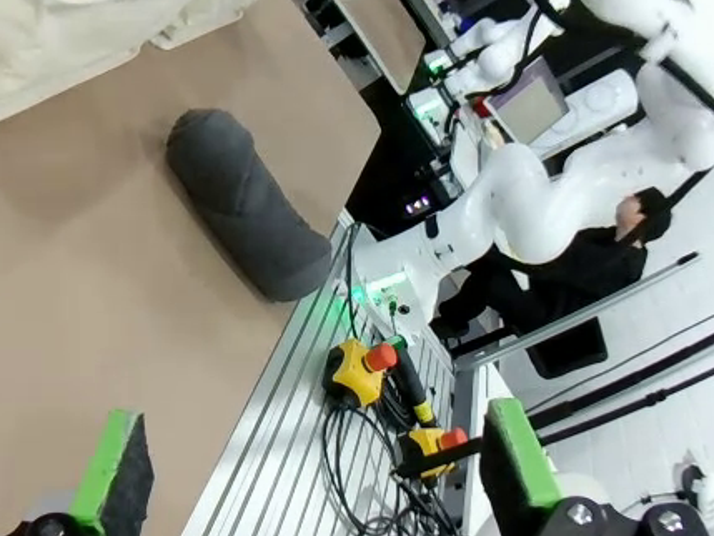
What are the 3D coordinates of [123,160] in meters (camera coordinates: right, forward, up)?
(-0.208, 0.507, 0.096)

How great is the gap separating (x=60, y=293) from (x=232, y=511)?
0.349m

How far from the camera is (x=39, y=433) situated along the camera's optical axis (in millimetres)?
327

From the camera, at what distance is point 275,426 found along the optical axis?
75.6 centimetres

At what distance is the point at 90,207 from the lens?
44.9 cm

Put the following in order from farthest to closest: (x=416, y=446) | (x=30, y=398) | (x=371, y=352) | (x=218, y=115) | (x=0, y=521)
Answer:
(x=416, y=446) > (x=371, y=352) > (x=218, y=115) > (x=30, y=398) > (x=0, y=521)

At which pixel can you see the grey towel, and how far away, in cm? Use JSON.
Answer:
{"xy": [250, 202], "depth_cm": 54.9}

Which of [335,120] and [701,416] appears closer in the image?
[335,120]

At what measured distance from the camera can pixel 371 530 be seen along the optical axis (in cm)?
82.4

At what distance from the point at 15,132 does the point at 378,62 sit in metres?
1.626

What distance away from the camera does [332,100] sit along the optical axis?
1.018 metres

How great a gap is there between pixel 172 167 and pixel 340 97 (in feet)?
1.872

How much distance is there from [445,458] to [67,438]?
1.988ft

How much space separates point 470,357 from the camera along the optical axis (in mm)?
1390

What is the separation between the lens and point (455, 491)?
1.050m

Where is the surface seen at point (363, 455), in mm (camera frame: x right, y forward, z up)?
(13, 895, -286)

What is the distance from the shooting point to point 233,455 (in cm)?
66.8

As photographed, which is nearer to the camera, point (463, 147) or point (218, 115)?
point (218, 115)
